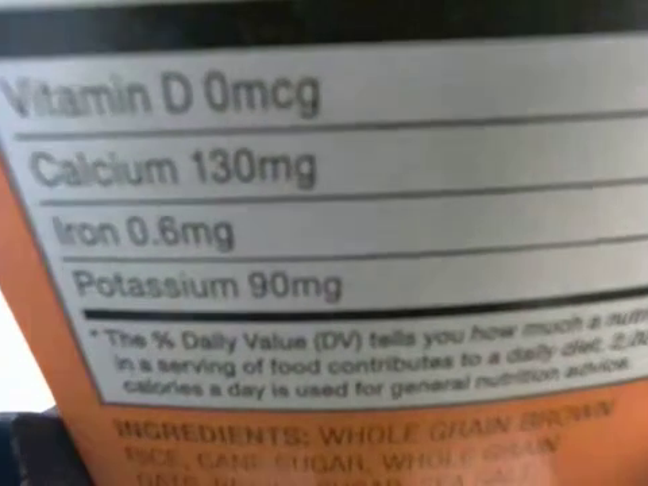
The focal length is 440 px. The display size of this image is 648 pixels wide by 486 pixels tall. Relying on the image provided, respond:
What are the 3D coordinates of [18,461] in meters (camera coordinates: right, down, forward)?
(-0.025, 0.018, 0.035)

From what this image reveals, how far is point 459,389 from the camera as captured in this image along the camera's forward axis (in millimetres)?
35

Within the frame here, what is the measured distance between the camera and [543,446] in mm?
40

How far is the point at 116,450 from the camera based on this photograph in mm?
41

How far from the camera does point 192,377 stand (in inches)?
1.41

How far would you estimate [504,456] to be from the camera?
0.041 m

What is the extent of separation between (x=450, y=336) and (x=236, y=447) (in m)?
0.022

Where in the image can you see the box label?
(326, 215)

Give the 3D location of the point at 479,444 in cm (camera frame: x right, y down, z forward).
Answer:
(1.4, 1.8, 3.9)

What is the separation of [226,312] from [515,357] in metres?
0.023

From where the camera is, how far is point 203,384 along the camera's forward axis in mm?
36

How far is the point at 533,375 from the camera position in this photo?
35mm

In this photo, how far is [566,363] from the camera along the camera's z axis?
0.034 metres
